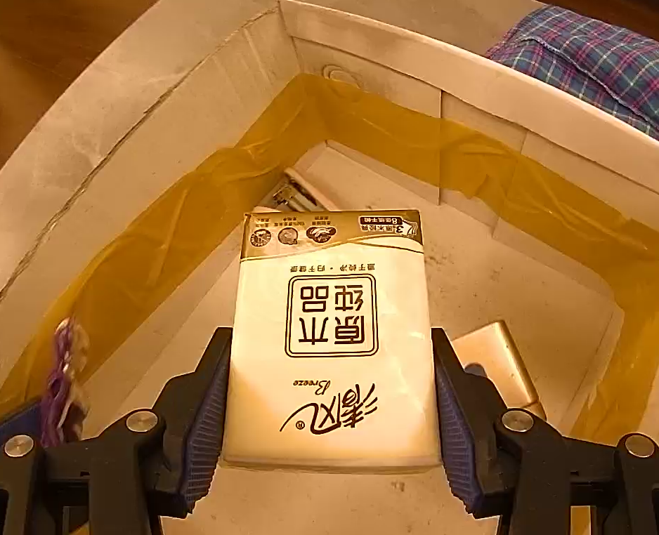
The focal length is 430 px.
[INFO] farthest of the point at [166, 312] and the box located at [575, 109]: The point at [166, 312]
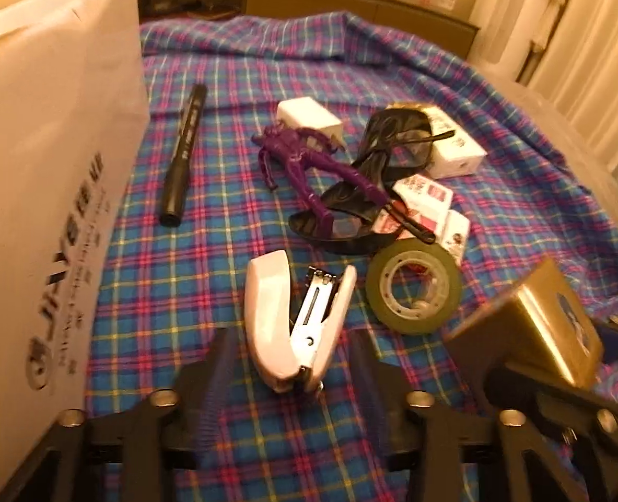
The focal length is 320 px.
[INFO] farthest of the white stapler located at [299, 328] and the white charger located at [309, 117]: The white charger
